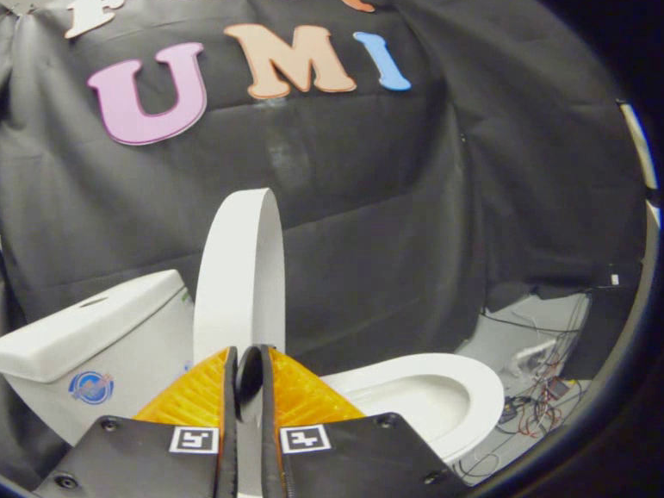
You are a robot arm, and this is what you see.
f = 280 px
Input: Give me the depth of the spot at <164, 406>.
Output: Around 74 millimetres.
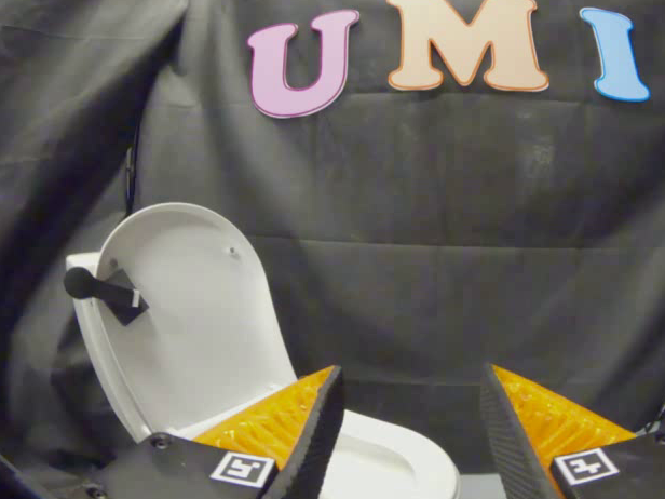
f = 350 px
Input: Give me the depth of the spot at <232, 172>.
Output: Around 841 millimetres.
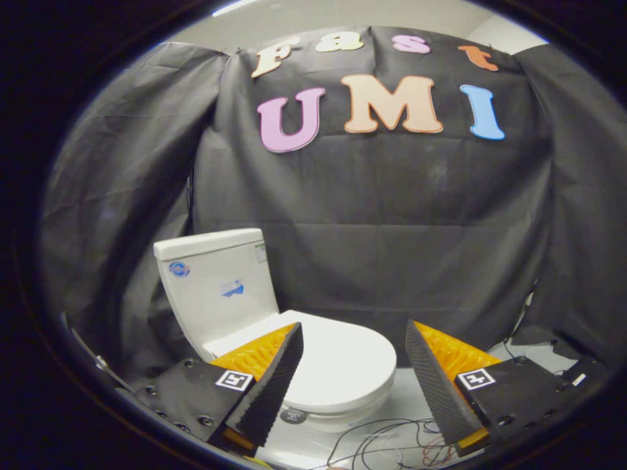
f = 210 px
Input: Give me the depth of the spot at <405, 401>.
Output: Around 430 millimetres.
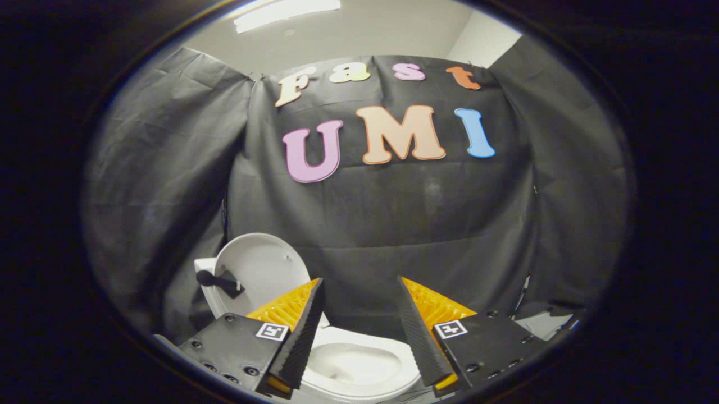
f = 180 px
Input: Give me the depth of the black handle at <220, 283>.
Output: Around 303 millimetres.
